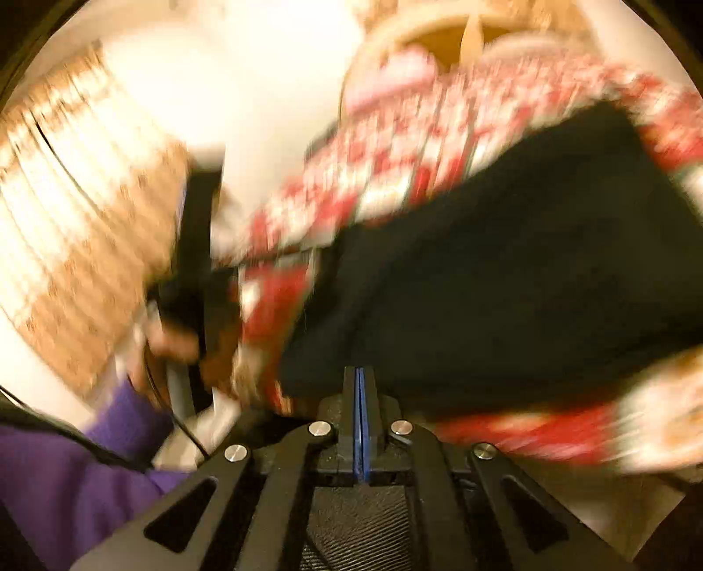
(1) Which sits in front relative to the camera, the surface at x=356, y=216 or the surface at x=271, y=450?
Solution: the surface at x=271, y=450
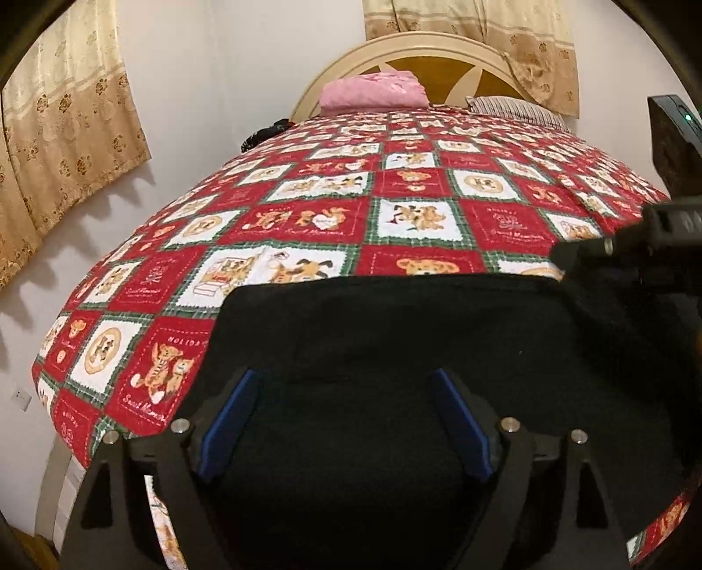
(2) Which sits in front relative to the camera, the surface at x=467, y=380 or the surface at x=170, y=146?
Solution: the surface at x=467, y=380
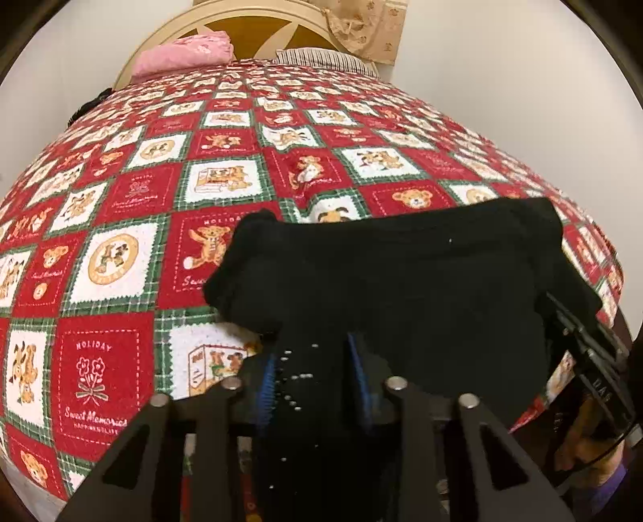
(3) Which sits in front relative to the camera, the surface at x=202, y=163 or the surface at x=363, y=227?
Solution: the surface at x=363, y=227
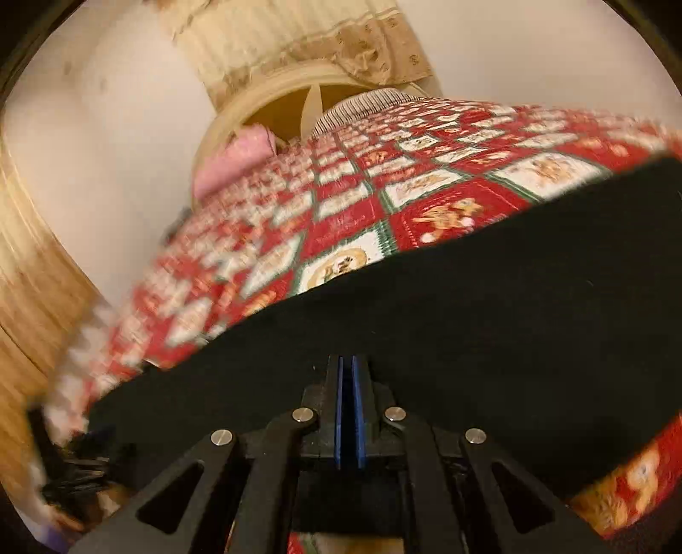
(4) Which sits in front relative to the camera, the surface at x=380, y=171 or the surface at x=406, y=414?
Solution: the surface at x=406, y=414
